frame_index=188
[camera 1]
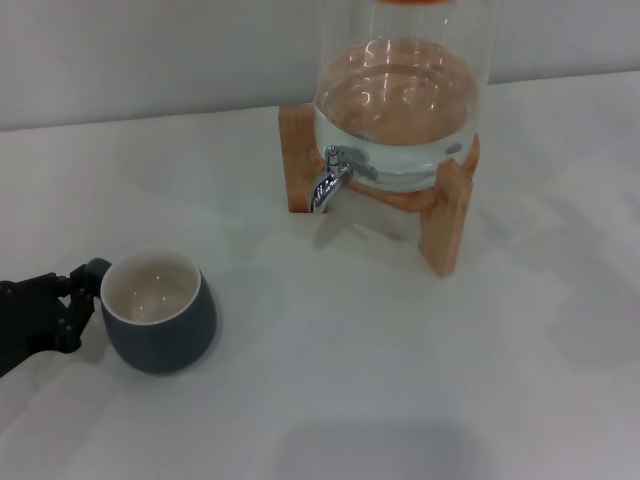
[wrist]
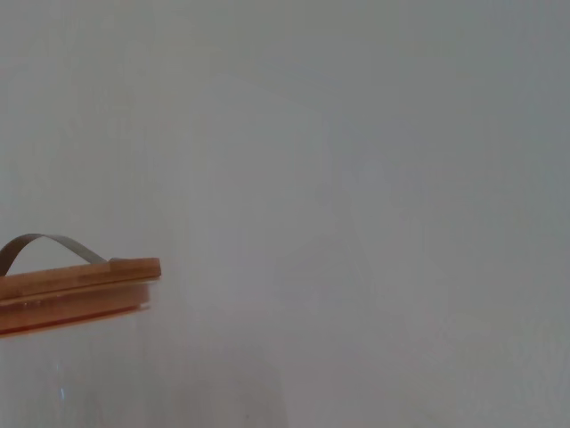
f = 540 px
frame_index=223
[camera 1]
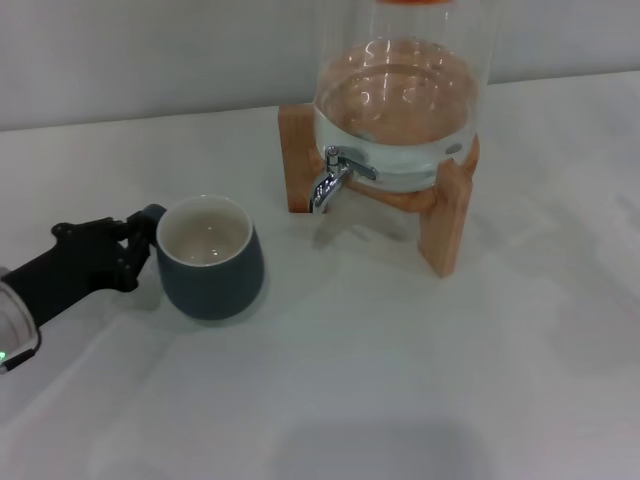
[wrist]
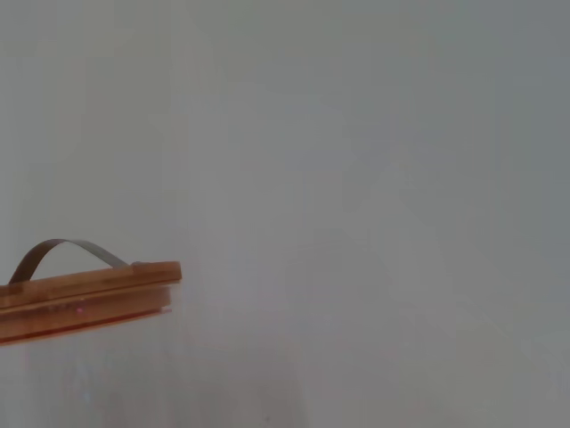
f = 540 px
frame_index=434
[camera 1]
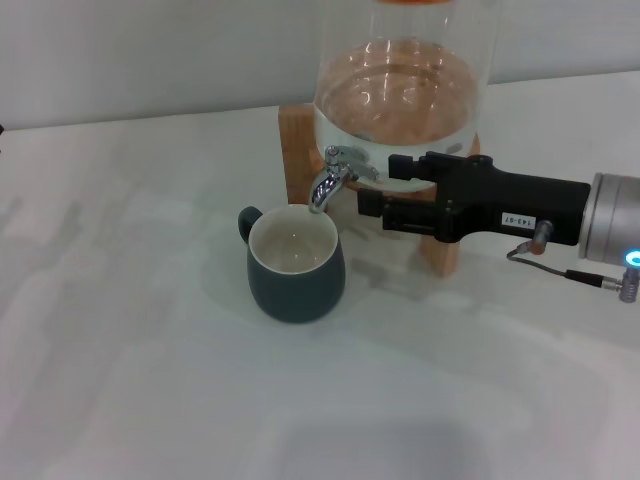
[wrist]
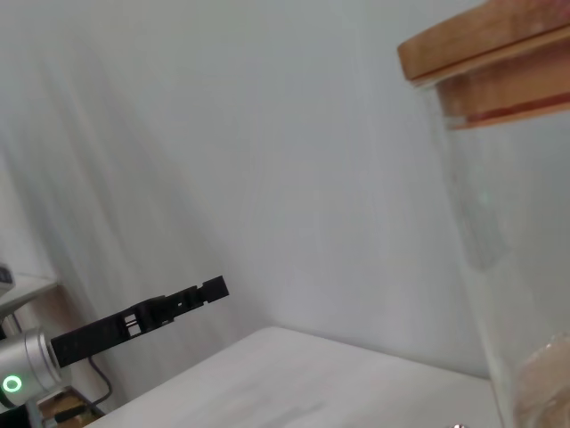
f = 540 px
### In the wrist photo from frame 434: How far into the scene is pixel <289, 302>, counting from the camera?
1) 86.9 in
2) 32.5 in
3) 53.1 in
2

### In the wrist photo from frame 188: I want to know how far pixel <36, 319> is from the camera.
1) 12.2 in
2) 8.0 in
1

